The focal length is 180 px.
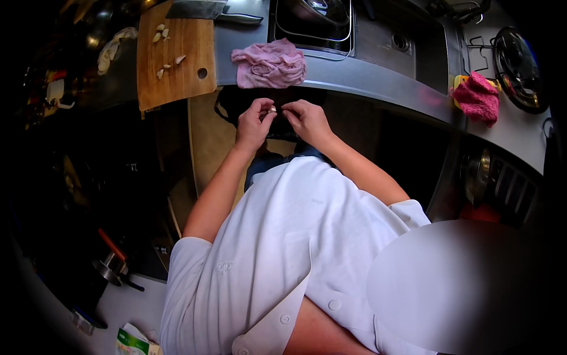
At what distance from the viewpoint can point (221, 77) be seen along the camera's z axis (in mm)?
402

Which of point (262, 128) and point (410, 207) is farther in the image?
point (262, 128)

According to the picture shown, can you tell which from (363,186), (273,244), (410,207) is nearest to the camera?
(273,244)

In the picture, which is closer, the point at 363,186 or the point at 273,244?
the point at 273,244

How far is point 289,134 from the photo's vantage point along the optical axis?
1.819ft

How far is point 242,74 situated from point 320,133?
0.805 ft

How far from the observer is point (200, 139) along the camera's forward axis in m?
1.217

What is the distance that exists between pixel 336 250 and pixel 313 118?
11.34 inches

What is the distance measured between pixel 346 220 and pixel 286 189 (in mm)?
106

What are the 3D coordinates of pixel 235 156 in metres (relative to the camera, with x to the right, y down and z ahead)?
(-0.101, -0.051, 0.395)

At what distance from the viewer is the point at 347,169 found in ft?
1.279

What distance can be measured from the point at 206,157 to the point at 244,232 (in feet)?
3.932

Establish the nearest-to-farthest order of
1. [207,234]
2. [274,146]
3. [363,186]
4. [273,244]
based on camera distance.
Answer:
[273,244], [207,234], [363,186], [274,146]

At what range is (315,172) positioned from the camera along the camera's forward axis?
328 millimetres

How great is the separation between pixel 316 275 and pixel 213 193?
281 mm

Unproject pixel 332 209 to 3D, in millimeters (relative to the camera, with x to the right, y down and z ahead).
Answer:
(72, 42, 245)

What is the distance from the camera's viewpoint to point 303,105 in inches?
14.98

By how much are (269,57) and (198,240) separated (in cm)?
43.4

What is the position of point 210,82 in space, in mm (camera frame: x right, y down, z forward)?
(-174, -242, 383)

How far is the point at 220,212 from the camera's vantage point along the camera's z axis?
0.363 metres

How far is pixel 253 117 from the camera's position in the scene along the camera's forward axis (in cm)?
38.8

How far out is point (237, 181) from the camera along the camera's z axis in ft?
1.319

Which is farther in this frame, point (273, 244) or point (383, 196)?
point (383, 196)
